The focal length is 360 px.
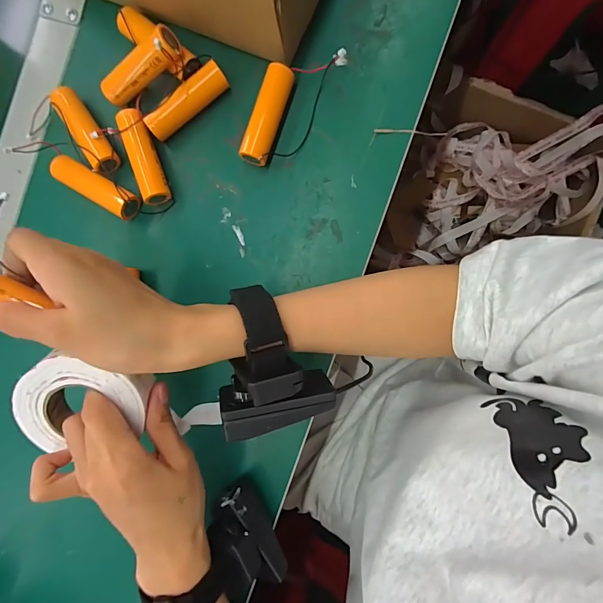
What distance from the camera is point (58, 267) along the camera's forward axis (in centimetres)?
18.5

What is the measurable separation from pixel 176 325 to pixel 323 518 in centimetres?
36.3

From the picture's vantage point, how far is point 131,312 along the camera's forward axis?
0.190 meters

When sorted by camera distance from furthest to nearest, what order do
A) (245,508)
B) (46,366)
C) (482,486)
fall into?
(245,508), (46,366), (482,486)

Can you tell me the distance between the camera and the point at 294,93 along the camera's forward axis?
0.284 metres

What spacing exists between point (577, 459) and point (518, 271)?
0.382ft

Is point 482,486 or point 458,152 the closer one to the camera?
point 482,486

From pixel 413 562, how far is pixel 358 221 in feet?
0.737

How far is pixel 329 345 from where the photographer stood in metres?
0.224

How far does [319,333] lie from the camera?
0.221 meters

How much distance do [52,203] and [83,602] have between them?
0.341 metres

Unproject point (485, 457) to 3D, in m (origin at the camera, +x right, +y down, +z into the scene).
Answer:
(0.095, 0.080, 0.184)

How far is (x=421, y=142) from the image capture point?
779 millimetres

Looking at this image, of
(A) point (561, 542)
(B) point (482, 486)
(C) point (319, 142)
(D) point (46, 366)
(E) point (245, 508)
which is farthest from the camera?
(C) point (319, 142)

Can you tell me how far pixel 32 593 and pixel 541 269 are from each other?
479 millimetres

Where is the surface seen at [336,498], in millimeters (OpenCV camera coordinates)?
(39, 222, 404)

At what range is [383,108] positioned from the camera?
0.909 feet

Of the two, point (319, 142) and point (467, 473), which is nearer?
point (467, 473)

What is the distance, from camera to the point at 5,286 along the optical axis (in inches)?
7.71

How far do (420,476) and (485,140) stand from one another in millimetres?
695

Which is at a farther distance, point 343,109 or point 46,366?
point 343,109

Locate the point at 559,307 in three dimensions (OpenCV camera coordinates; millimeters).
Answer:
(134, 3, 186)

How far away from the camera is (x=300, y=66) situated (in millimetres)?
283
